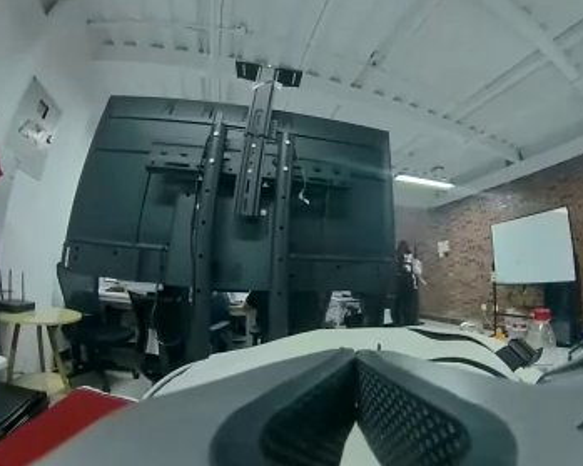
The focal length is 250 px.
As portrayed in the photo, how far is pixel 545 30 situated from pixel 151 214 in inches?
125.96

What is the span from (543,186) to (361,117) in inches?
128.35

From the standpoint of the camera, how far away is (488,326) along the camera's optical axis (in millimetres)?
3429

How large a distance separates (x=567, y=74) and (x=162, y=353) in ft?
14.00

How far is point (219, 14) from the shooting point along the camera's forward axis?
1733 millimetres

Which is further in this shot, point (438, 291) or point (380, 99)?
point (438, 291)

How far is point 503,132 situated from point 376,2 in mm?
2960

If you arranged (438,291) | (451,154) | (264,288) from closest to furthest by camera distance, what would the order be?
(264,288) < (451,154) < (438,291)

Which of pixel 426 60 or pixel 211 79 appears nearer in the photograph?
pixel 426 60

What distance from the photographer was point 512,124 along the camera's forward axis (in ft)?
8.38

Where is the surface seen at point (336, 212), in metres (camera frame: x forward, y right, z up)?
(0.913, 0.164, 0.074)

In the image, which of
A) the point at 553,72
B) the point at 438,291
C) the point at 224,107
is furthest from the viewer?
the point at 438,291

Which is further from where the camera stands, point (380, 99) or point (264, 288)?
point (380, 99)

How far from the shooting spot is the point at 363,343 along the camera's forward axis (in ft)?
0.85

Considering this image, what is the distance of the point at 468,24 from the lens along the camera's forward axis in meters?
1.40

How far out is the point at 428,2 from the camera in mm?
1335

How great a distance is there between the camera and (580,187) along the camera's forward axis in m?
2.12

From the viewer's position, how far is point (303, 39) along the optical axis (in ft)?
6.46

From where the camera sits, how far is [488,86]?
2026mm

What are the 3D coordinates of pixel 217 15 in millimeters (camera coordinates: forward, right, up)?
(1731, -713, 1785)

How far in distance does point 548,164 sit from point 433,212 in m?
2.87

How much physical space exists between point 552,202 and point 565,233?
96.9 cm

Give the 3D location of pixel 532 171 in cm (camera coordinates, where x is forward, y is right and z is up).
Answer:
(296.1, 403.4, 106.0)
